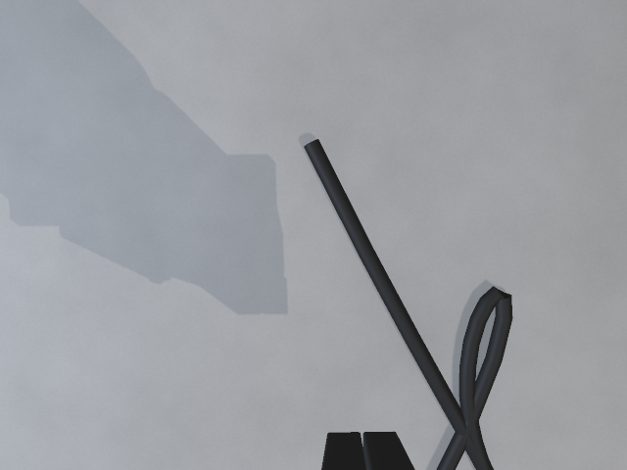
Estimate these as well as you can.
1. Depth reading at the point at [380, 368]?
a: 88 millimeters
b: 133 millimeters
c: 59 millimeters
d: 200 millimeters
d
2. Looking at this photo, what's the depth of the point at [413, 67]?
a: 856 millimeters
b: 406 millimeters
c: 193 millimeters
d: 1805 millimeters
c
3. Estimate the distance from the camera to the point at [581, 451].
a: 832 millimeters
b: 200 millimeters
c: 98 millimeters
d: 408 millimeters
b
4. Can you tell if the point at [527, 205] is more than 84 millimeters away from the camera?
a: Yes
b: No
a
5. what is distance of the point at [381, 77] to the camera
a: 327 millimeters
b: 553 millimeters
c: 193 millimeters
c
6. Distance of the point at [134, 285] from the lens?
a: 309 millimeters
b: 202 millimeters
c: 131 millimeters
d: 86 millimeters
b
7. Tell me the distance from the viewpoint to the point at [101, 114].
a: 347 millimeters
b: 198 millimeters
b
